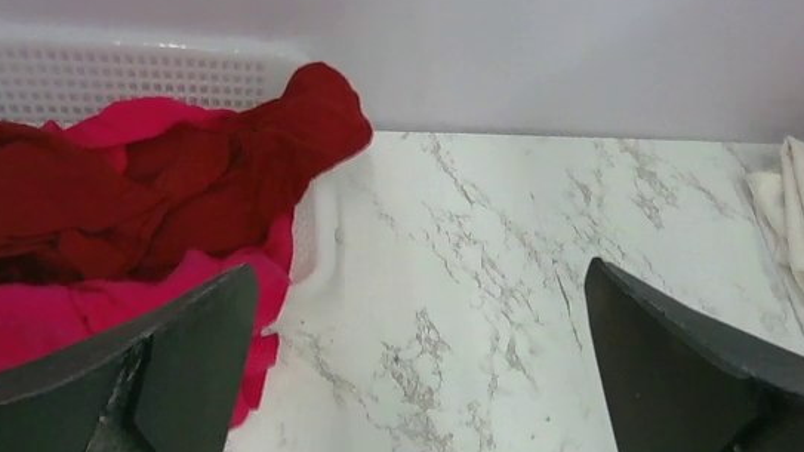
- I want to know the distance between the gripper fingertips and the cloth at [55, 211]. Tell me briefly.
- The distance from the fingertips to the cloth at [55, 211] is 0.406 m.
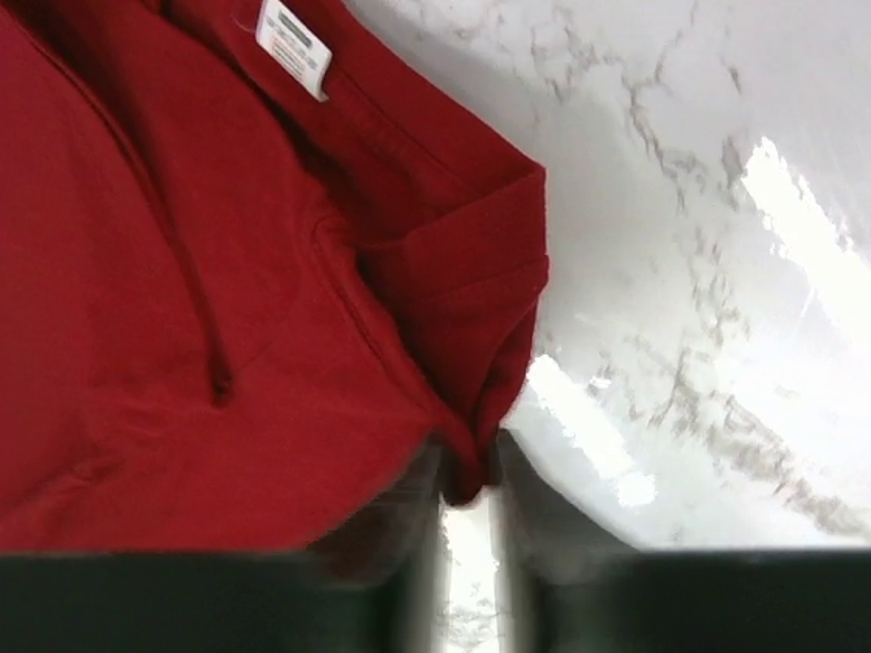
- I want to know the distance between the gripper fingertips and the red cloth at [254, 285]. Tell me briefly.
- The distance from the fingertips to the red cloth at [254, 285] is 0.120 m.
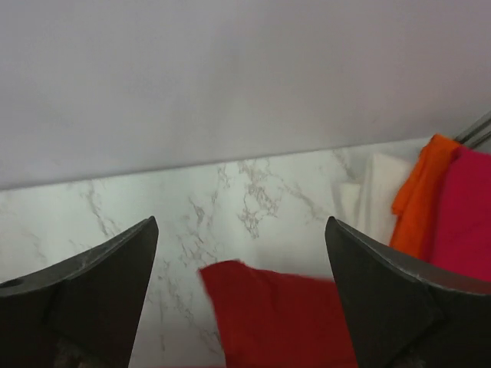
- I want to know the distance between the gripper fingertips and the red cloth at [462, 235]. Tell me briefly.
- The distance from the fingertips to the red cloth at [462, 235] is 0.314 m.
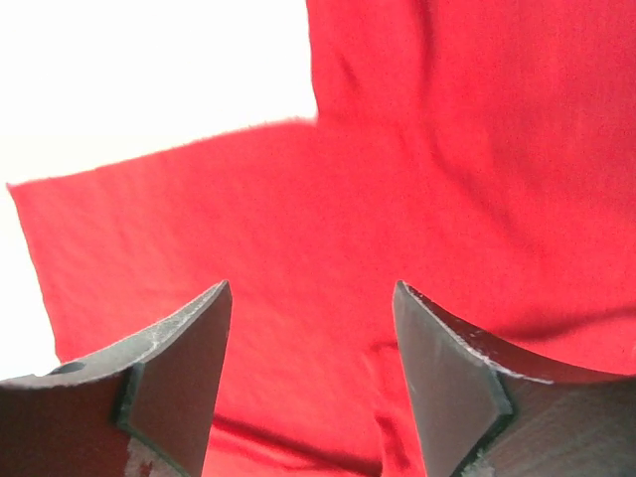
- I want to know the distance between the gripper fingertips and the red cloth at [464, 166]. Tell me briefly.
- The distance from the fingertips to the red cloth at [464, 166] is 0.120 m.
